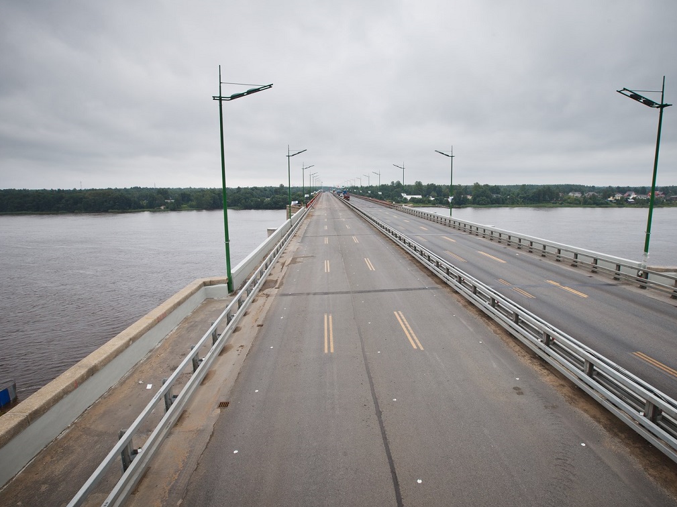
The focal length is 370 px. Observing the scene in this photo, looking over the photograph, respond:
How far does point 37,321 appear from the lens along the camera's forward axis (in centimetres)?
2693

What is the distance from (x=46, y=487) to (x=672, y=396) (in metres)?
11.3

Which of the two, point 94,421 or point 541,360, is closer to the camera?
point 94,421

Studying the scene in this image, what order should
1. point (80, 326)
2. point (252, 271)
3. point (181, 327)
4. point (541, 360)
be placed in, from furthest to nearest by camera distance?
point (80, 326) → point (252, 271) → point (181, 327) → point (541, 360)

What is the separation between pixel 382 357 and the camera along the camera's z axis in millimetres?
9524

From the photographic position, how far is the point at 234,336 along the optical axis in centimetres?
1104

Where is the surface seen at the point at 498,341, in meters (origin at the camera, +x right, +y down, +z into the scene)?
(4.49, 2.49, 10.47)

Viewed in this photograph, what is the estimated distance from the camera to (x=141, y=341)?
386 inches

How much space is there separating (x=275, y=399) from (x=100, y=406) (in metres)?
3.62

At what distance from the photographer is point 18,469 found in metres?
5.81

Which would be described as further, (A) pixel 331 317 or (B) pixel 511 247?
(B) pixel 511 247

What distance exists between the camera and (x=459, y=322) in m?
12.1

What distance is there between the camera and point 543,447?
20.3 feet

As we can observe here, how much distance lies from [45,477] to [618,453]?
9016 millimetres

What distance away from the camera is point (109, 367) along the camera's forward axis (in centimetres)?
832

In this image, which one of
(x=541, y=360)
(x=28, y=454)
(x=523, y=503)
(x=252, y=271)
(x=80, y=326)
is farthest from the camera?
(x=80, y=326)

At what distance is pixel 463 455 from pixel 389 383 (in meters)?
2.39

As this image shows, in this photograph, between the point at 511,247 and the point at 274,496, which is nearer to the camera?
the point at 274,496

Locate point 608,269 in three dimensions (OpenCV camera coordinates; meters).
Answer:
(12.82, 0.76, 17.66)

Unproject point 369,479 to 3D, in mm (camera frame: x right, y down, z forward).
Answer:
(456, 3358, 5517)

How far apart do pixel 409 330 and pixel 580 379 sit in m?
4.54

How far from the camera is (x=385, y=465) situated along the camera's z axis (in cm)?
580

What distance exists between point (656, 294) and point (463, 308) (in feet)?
26.5
